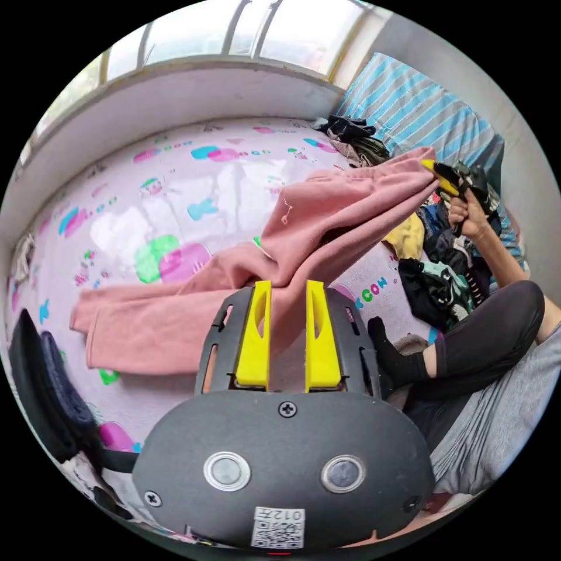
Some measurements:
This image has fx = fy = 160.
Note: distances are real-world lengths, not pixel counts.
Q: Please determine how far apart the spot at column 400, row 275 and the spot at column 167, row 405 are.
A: 89.1 centimetres
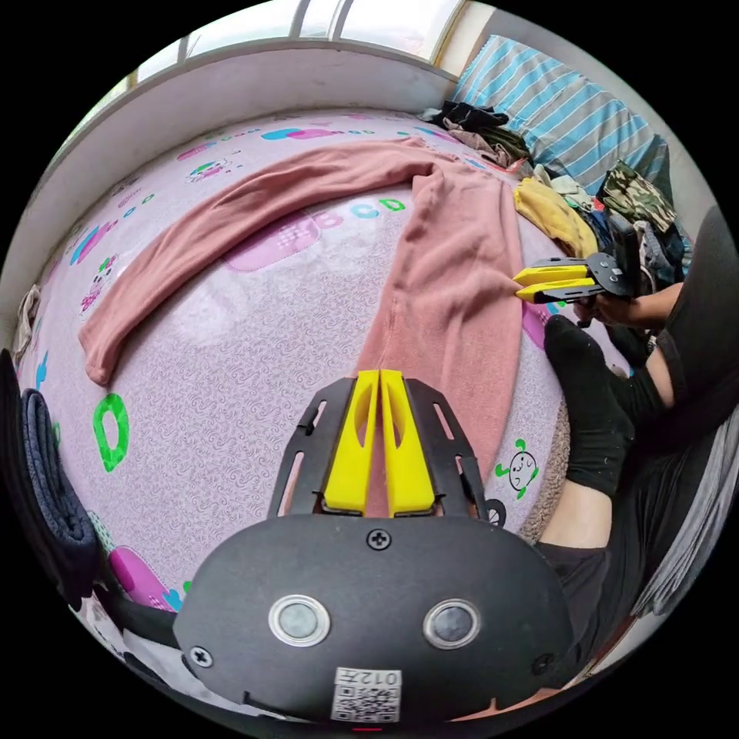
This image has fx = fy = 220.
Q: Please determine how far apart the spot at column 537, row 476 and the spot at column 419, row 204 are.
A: 45.4 centimetres
